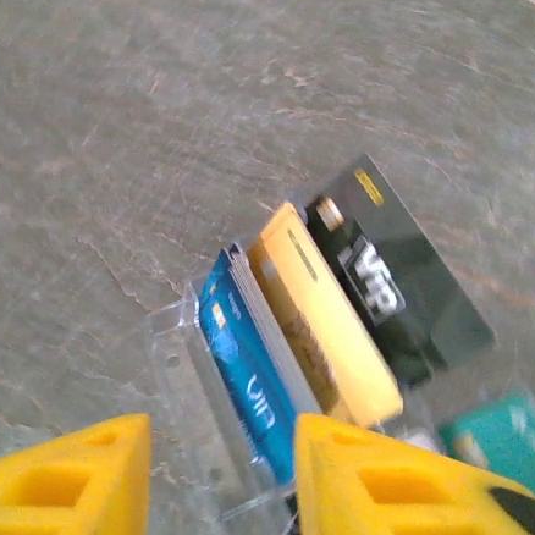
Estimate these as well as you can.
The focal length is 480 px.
1. If the teal card near x=529, y=437 and the blue card near x=249, y=378 traded places, would the blue card near x=249, y=378 end up to the left or right of the teal card near x=529, y=437?
A) right
B) left
A
2. Scanning the image column by column from right to left, which do you reach first, the teal card near x=529, y=437 or the yellow card near x=330, y=310?
A) the teal card
B) the yellow card
A
3. Tracing a straight line with your finger from the blue card near x=249, y=378 toward the yellow card near x=330, y=310, do you move left or right?
A) right
B) left
A
4. Nudging the black VIP card near x=397, y=292 so it sits further from the image's vertical centre line means moving it which way, left or right?
A) left
B) right
B
5. Dragging both straight at the camera, does the teal card near x=529, y=437 reach it after the blue card near x=249, y=378?
A) yes
B) no
B
6. Sweeping sideways from the photo's centre, which direction gets you to the edge without ever passing the black VIP card near x=397, y=292, right or left?
A) left
B) right
A
